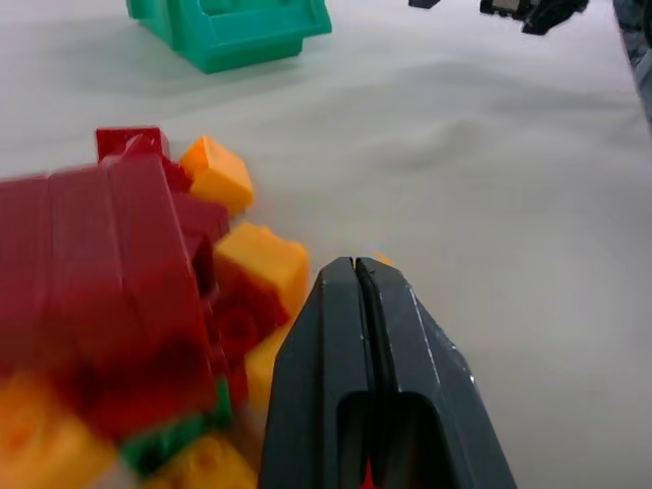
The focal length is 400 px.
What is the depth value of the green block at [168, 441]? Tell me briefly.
Estimated at 10.7 cm.
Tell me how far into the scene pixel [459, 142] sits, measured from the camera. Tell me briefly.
Approximately 25.5 cm.
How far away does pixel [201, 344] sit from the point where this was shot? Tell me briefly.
Close to 10.6 cm.
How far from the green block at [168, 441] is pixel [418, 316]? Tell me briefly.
Approximately 8.0 cm.
